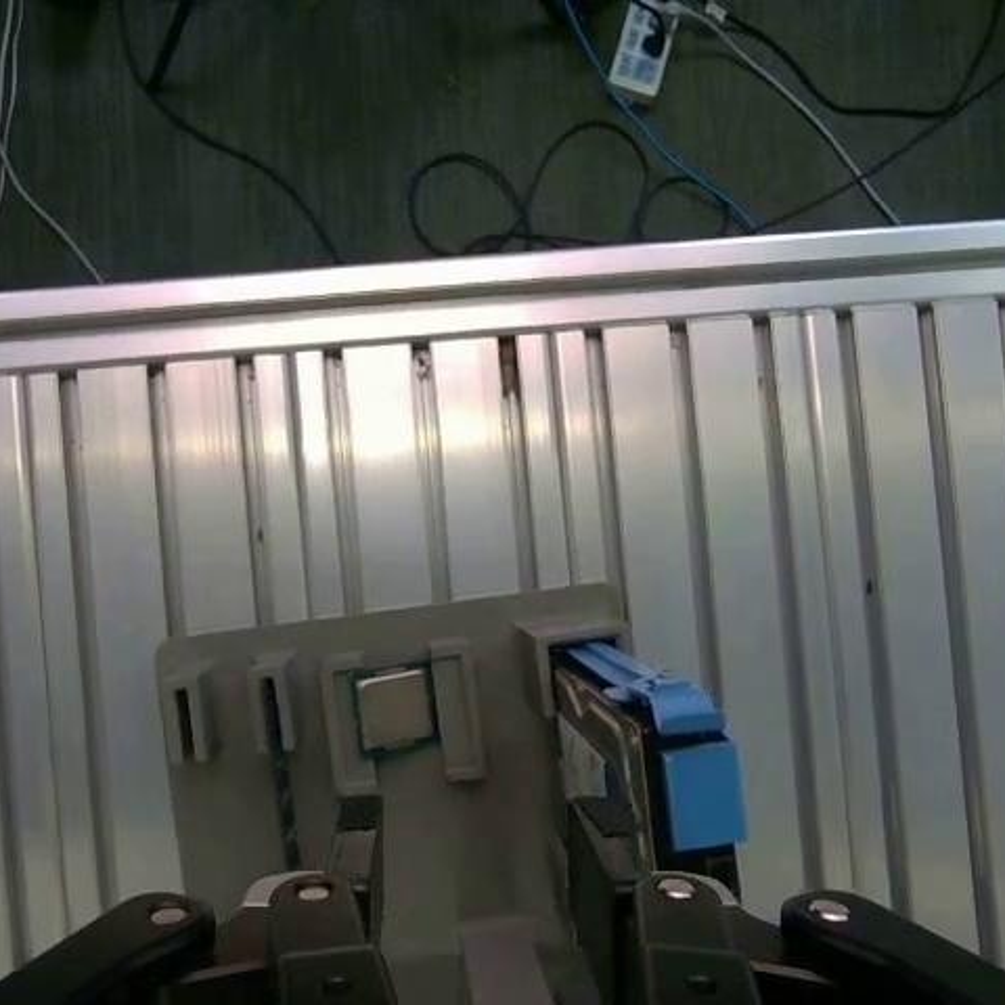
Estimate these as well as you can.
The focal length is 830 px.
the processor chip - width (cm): 3
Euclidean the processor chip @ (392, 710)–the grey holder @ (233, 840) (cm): 9
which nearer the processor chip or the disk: disk
